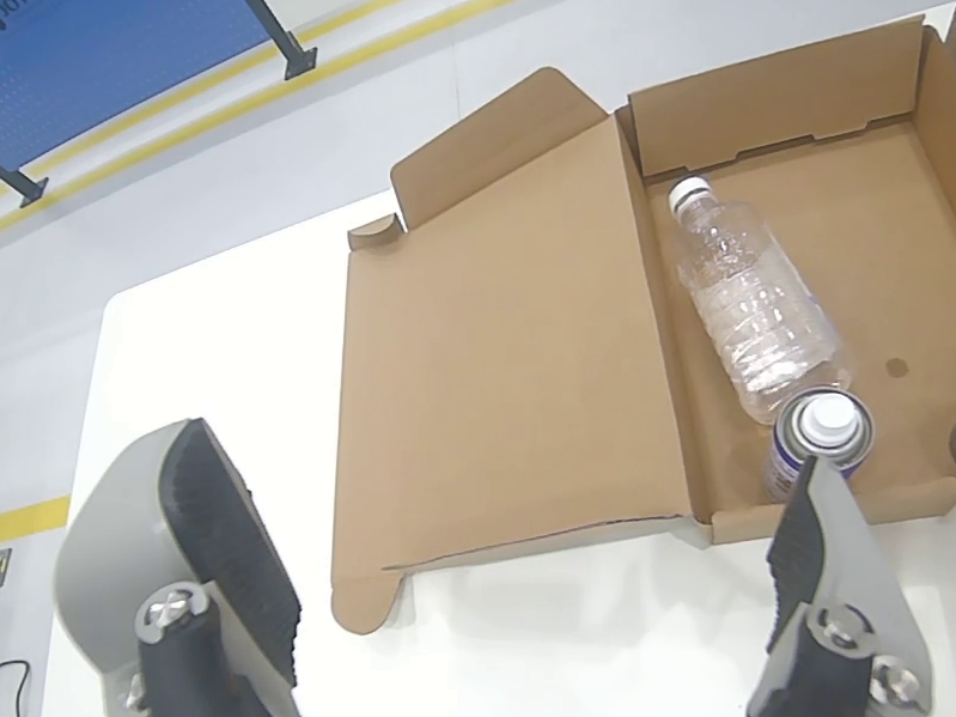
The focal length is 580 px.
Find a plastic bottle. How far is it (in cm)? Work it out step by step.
Position in the image: (777, 342)
Edges: (700, 314), (794, 269)
Apparent span = √((794 - 700)² + (314 - 269)²) = 104 px
Actual span ≈ 6.0 cm
Distance from the camera = focal length · actual span / apparent span = 580 · 6.0 / 104 = 33.5 cm
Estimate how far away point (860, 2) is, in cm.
146.9
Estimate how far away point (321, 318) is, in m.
0.527
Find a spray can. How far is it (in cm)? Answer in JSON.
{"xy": [819, 421], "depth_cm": 26.1}
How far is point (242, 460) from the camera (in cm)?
49.6
